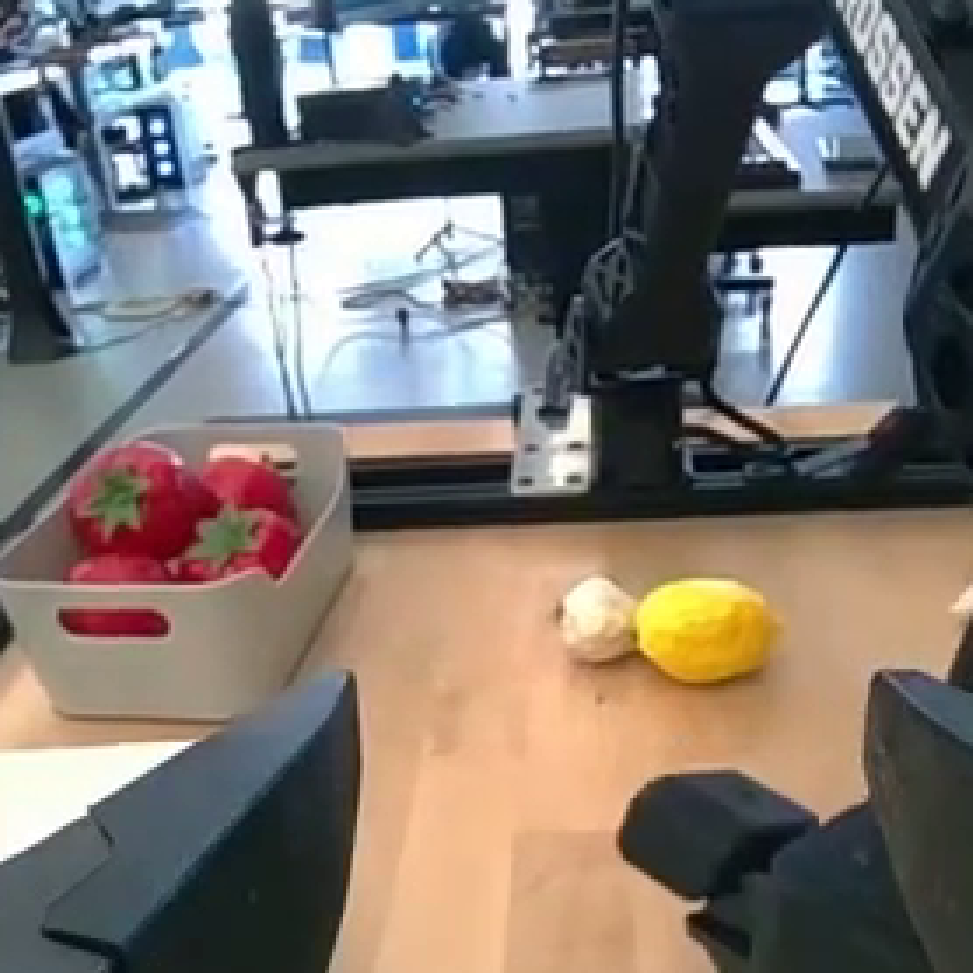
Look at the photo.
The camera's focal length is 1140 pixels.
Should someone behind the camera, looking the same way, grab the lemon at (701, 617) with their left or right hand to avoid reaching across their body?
right
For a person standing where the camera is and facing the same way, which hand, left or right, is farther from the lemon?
left
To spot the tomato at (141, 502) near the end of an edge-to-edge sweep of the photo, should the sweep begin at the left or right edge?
right
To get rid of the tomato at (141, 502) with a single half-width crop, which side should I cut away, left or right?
left
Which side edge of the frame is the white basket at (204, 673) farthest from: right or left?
right
